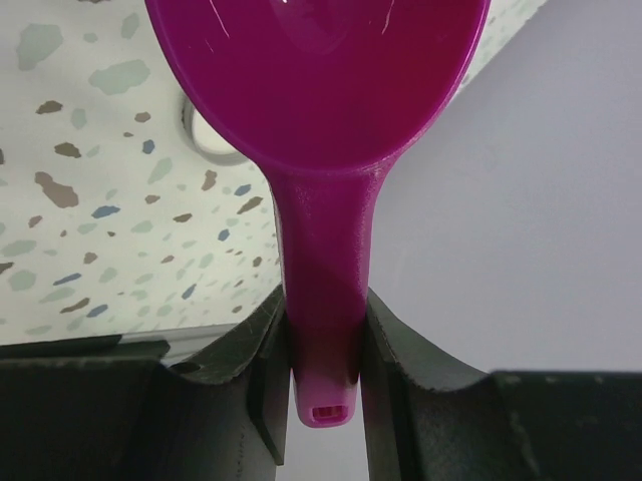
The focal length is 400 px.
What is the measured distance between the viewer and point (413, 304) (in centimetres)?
52.6

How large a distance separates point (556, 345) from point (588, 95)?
0.315m

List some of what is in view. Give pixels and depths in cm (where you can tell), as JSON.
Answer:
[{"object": "purple scoop", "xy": [321, 90], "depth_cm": 7.9}, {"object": "white ring", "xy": [203, 138]}]

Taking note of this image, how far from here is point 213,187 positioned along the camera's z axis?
294 millimetres

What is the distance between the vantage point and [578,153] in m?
0.488

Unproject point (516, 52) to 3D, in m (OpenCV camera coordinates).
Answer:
(0.250, -0.260, 0.522)

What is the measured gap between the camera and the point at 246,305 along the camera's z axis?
50.9cm

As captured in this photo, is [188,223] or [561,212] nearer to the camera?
[188,223]

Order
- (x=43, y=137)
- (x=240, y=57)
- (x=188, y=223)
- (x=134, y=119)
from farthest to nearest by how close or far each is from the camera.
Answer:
(x=188, y=223)
(x=134, y=119)
(x=43, y=137)
(x=240, y=57)

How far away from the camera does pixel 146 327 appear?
37.3 cm

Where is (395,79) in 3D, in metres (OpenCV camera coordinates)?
(0.013, -0.034, 0.079)

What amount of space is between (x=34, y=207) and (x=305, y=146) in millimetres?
193

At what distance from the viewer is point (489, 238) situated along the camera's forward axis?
0.506m

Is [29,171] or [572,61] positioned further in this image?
[572,61]

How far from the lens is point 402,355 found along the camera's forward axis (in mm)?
83

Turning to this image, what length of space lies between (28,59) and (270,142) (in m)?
0.143

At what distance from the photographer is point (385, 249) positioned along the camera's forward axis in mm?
545

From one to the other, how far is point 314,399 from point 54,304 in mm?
224
